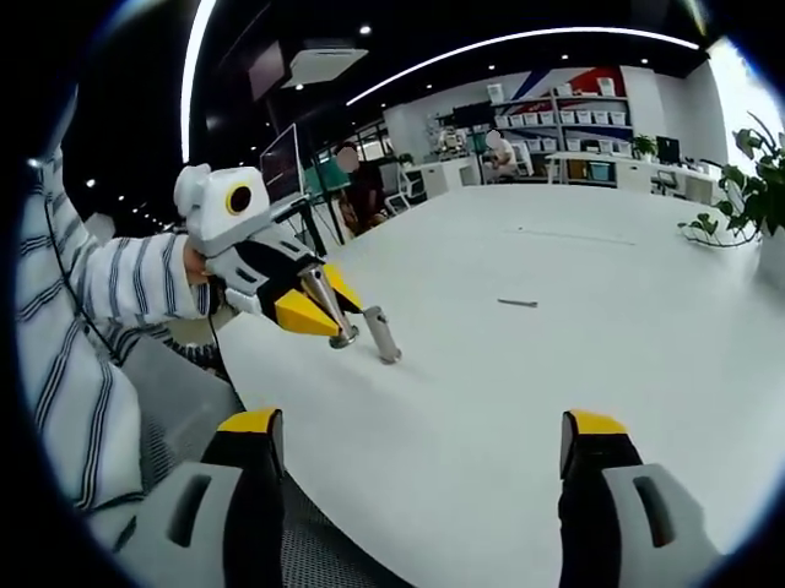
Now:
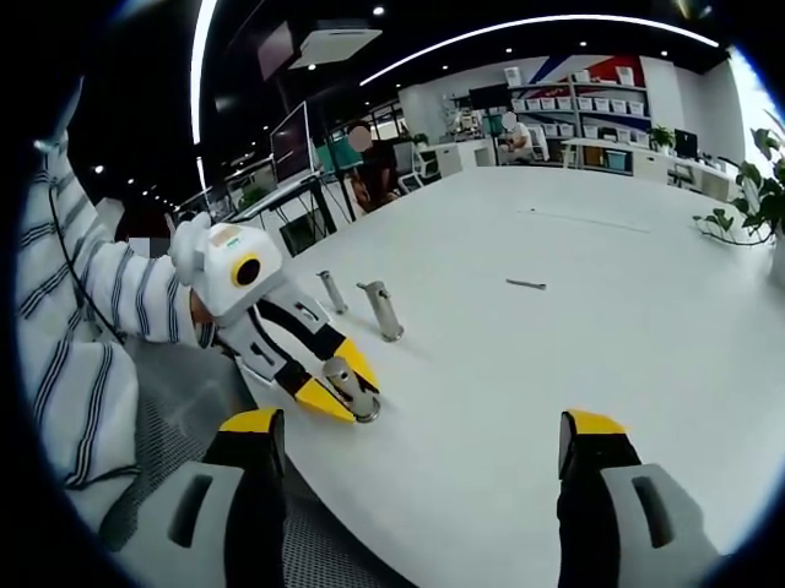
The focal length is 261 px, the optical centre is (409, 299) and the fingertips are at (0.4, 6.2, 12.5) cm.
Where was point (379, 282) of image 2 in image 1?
[377, 307]
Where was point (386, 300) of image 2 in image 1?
[385, 325]
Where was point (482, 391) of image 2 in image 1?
[481, 407]
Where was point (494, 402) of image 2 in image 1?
[493, 417]
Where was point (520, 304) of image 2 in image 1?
[513, 322]
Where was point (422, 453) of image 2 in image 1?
[424, 466]
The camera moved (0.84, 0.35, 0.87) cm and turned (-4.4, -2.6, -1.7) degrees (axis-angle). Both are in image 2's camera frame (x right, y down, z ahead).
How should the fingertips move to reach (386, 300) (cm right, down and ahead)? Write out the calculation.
Same point in image 1: (385, 325)
Lens distortion: too large to triangulate
Depth: about 25.5 cm
Right of the camera = (x - centre x) * depth / focal length = (386 - 409) * 25.5 / 261 = -2.2 cm
Down from the camera = (y - centre y) * depth / focal length = (300 - 299) * 25.5 / 261 = 0.1 cm
Offset = (right, down, depth) - fingertips = (-2.2, 0.1, 25.5) - (0.4, 6.2, 12.5) = (-2.6, -6.1, 13.0) cm
Between the fingers? no
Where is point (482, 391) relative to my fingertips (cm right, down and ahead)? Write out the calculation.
Same point in image 1: (481, 407)
Lens distortion: small
Without the rotation = (481, 407) rotated by (4.4, 2.6, 1.7) degrees = (489, 388)
Parallax in x = 489 - 482 = 7 px, too small to triangulate
Depth: about 20.0 cm
Right of the camera: about 6.0 cm
Down from the camera: about 7.6 cm
Offset = (right, down, depth) - fingertips = (6.0, 7.6, 20.0) - (0.4, 6.2, 12.5) = (5.6, 1.4, 7.5) cm
Between the fingers? no
